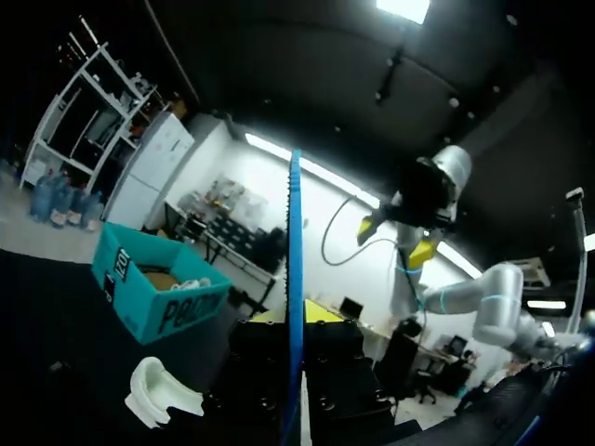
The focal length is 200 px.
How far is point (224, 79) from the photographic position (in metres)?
2.689

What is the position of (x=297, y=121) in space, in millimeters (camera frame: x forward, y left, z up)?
(3258, 3, 1978)

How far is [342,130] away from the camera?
2930 millimetres

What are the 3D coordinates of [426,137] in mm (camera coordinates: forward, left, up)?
(2036, -1734, 1233)

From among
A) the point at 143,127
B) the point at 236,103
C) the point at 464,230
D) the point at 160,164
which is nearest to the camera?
the point at 143,127

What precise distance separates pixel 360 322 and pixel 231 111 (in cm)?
425.6

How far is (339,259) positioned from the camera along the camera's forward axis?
308.5cm

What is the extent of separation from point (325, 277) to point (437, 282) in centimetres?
218.4

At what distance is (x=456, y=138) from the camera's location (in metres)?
1.492

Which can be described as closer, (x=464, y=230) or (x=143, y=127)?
(x=143, y=127)

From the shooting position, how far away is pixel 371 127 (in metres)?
2.542

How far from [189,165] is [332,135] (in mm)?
2628

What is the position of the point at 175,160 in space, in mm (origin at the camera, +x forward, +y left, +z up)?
(2786, 2135, 1180)

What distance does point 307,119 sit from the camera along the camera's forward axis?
3.091m

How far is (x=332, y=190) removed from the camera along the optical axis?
336.8 cm

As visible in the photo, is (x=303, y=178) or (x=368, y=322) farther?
(x=303, y=178)

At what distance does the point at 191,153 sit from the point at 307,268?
2.847m

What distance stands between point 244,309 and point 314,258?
54.05 inches

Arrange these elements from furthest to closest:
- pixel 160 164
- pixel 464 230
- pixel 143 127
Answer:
pixel 464 230, pixel 160 164, pixel 143 127

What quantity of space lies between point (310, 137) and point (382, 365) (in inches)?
138.86

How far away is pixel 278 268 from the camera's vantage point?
2754 mm

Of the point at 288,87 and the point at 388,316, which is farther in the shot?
the point at 388,316

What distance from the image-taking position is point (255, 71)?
238.2 cm
